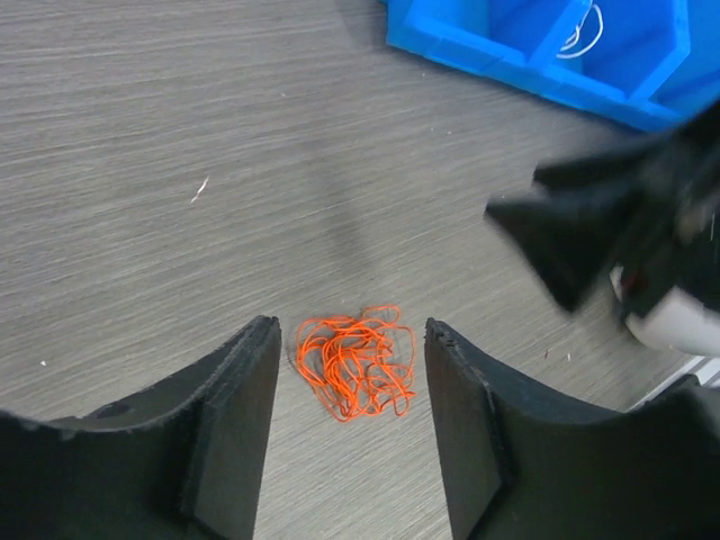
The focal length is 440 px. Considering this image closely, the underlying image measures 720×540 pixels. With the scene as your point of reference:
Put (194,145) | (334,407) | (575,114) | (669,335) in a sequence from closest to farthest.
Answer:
(194,145) → (334,407) → (669,335) → (575,114)

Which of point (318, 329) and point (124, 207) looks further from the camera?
point (318, 329)

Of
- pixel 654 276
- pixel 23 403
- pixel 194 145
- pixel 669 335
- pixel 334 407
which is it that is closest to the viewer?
pixel 654 276

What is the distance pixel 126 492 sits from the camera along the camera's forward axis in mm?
55

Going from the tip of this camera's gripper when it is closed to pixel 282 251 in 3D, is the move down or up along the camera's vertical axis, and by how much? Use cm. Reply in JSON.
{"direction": "up", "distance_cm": 3.5}

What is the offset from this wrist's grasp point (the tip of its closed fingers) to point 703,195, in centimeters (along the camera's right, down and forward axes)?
(12.9, -4.6, 1.0)

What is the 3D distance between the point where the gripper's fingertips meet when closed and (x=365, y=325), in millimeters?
240

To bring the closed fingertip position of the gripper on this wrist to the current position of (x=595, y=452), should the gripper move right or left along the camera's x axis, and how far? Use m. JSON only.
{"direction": "right", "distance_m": 0.029}

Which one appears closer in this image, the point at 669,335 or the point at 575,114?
the point at 669,335

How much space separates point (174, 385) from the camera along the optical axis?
0.283ft

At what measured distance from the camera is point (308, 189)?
0.378 metres

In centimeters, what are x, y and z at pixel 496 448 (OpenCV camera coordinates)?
(2.2, 2.9, 7.2)

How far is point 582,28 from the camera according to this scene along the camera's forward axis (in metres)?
0.546

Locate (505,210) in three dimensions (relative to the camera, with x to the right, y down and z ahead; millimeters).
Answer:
(79, -34, 241)

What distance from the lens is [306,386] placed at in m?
0.360

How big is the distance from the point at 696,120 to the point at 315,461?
33.0 cm

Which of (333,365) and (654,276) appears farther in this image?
(333,365)

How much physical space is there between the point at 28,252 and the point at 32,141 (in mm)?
76

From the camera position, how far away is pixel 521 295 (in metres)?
0.470

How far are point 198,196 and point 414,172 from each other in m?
0.201

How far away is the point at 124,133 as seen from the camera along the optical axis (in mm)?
321

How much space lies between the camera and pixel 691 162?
18.0 cm

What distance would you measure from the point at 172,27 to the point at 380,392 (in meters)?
0.343

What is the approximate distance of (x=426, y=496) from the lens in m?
0.396

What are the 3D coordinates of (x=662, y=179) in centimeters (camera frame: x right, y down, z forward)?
(11.7, -3.6, 17.0)

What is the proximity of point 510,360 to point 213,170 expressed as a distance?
33.7 centimetres

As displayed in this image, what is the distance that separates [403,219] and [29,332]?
0.301m
